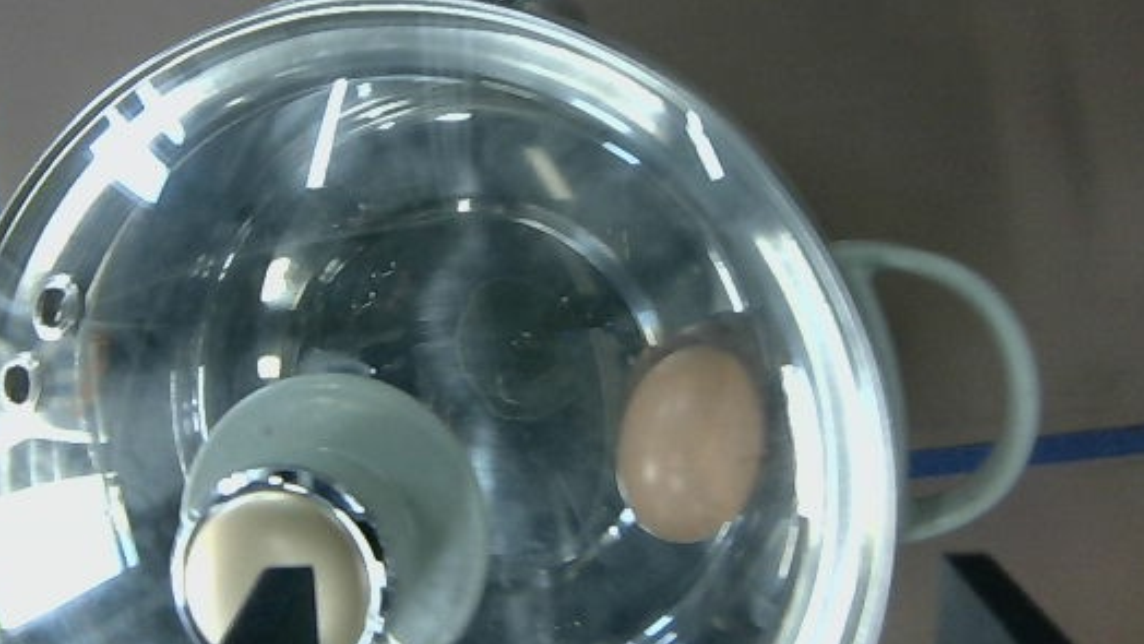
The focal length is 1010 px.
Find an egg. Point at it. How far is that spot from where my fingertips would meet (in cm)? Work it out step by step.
Where the fingertips would meet: pixel (618, 579), depth ~ 16.0 cm
Egg: pixel (690, 452), depth ~ 28.2 cm
Ahead = object depth - fingertip depth = 28.2 - 16.0 = 12.2 cm
Right of the fingertips ~ 2.8 cm
Down from the fingertips ~ 1.0 cm
Distance = sqrt(ahead**2 + right**2 + down**2) = sqrt(12.2**2 + 2.8**2 + 1.0**2) = 12.6 cm
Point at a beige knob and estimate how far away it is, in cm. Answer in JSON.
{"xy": [254, 533], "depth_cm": 18.7}
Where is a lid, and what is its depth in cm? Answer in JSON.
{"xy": [540, 328], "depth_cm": 31.4}
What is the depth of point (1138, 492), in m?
0.336
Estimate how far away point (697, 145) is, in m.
0.239
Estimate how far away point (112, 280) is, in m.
0.270
